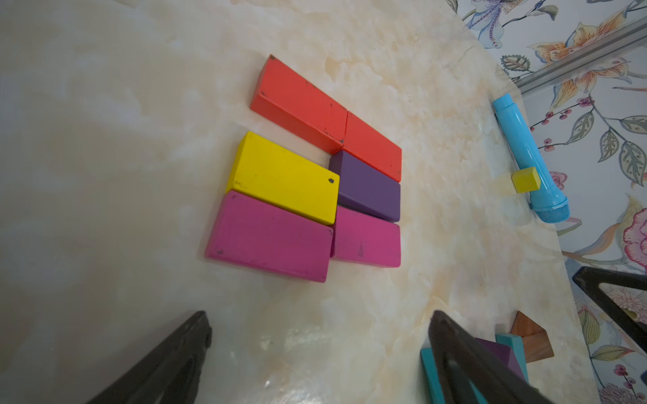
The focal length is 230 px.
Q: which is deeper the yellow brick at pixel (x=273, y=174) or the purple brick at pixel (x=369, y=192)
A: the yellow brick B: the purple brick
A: B: the purple brick
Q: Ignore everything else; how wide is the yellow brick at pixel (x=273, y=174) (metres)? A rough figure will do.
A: 0.03 m
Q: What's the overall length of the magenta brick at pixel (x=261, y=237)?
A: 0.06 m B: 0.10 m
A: A: 0.06 m
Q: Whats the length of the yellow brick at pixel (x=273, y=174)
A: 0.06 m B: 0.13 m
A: A: 0.06 m
